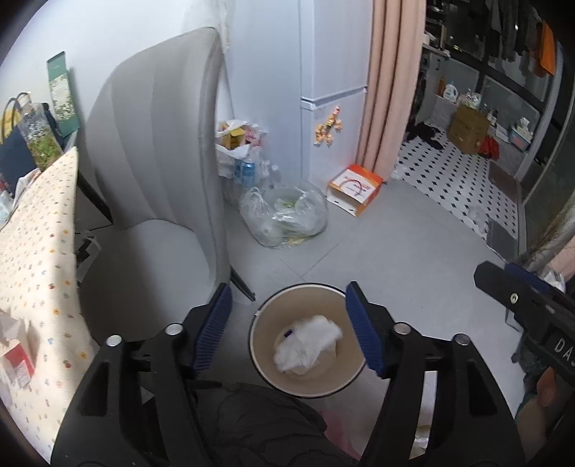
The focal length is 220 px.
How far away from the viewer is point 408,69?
0.672 meters

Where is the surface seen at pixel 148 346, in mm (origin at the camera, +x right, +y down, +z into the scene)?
(-53, 45, 63)

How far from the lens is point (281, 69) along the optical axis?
2.183 feet

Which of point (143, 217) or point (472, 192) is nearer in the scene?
point (143, 217)

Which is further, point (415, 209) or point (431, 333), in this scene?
point (415, 209)

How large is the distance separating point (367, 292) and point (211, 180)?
788mm

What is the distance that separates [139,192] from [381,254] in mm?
994

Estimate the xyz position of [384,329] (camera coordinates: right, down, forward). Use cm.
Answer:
(3.8, 3.9, 7.3)

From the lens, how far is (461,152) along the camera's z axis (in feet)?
5.327

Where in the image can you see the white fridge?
[330,72]

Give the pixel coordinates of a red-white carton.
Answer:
(15, 355)

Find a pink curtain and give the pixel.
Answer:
(391,78)

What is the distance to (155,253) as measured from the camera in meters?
0.488

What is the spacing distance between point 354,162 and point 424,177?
1.943 ft

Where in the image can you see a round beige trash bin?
(259, 355)

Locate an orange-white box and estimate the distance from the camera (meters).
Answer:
(356, 188), 1.100 meters

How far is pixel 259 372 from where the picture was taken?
1.150 feet

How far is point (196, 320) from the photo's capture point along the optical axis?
80 mm

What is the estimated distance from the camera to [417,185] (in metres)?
1.283

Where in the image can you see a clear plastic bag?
(283, 214)

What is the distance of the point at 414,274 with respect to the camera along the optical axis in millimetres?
896

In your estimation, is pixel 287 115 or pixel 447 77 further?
pixel 447 77

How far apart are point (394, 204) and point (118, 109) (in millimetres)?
1318
